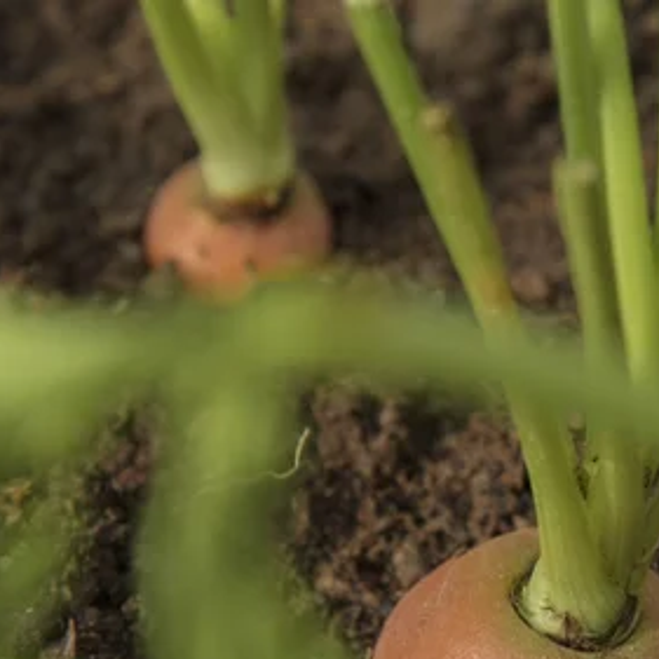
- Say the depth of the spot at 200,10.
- I'd say 40.9 centimeters.
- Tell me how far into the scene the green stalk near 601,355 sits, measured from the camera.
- 30.9 centimeters from the camera.
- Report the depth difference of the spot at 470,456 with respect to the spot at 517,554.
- by 5.8 centimeters
